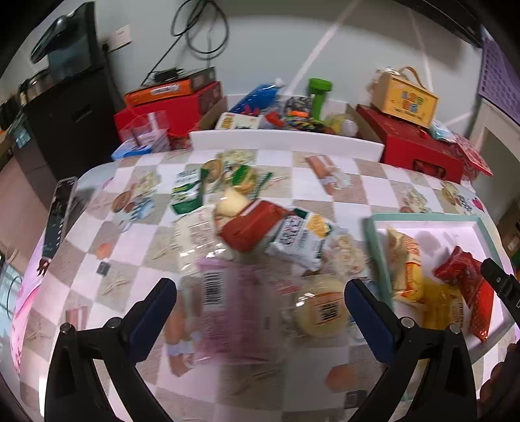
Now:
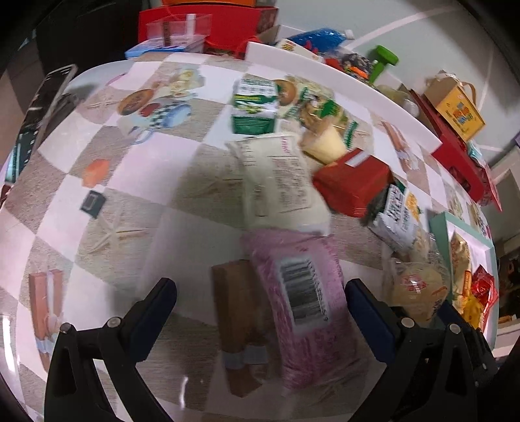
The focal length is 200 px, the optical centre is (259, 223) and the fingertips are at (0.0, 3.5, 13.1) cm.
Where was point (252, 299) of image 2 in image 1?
[182, 313]
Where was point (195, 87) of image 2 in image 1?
[155, 184]
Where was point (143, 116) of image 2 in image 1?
[126, 212]
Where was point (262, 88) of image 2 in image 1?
[189, 177]
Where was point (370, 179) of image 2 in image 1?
[251, 222]
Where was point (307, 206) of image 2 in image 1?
[213, 252]
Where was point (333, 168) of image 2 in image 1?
[231, 221]
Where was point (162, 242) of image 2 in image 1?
[138, 285]
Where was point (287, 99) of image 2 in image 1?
[215, 175]
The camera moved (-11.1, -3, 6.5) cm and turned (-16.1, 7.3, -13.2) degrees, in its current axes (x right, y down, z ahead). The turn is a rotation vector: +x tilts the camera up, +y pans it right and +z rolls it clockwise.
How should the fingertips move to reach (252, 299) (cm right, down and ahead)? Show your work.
Match in image 1: (182, 313)
Lens distortion: too large to triangulate
Estimated depth ≈ 11.9 cm
Right of the camera ≈ -0.4 cm
Down from the camera ≈ 4.8 cm
Offset = (right, down, depth) - fingertips = (-0.4, 4.8, 11.9) - (0.0, 3.5, 13.1) = (-0.4, 1.3, -1.2) cm
Would the fingertips close on that exact spot? yes
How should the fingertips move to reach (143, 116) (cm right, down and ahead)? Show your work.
Match in image 1: (126, 212)
Lens distortion: too large to triangulate
Estimated depth ≈ 15.7 cm
Right of the camera ≈ -11.8 cm
Down from the camera ≈ -10.9 cm
Offset = (right, down, depth) - fingertips = (-11.8, -10.9, 15.7) - (0.0, 3.5, 13.1) = (-11.8, -14.4, 2.6) cm
Would the fingertips close on that exact spot? no
